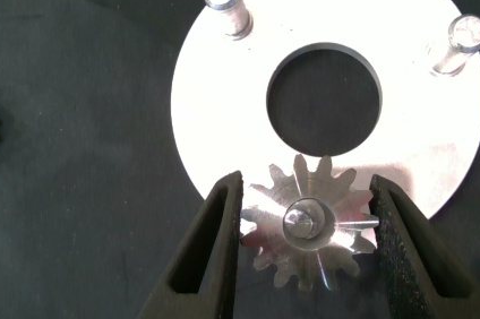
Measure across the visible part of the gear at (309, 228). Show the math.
Real size ≈ 3.6 cm
Endpoints: (309, 172), (309, 290)
Size in the image = 290 - 172 = 118 px
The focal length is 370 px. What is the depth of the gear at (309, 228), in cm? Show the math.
Distance from the camera = focal length * real size / size in the image = 370 * 3.6 / 118 = 11.3 cm
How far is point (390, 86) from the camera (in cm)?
15.8
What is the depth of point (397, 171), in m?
0.157
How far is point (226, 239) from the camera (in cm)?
9.1
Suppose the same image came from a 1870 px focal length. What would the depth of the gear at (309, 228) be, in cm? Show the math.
Distance from the camera = focal length * real size / size in the image = 1870 * 3.6 / 118 = 57.1 cm
